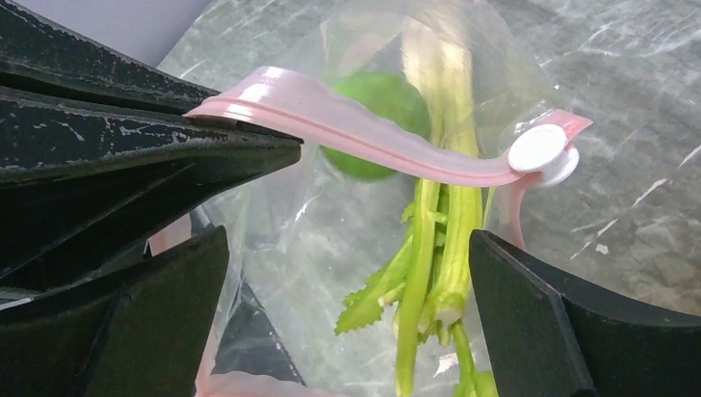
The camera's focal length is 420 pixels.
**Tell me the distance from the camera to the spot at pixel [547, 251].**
~0.301 m

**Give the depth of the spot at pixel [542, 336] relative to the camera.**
~0.087 m

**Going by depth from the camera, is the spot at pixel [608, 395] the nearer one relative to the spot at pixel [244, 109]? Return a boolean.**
true

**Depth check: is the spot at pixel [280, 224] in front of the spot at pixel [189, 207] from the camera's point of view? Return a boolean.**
false

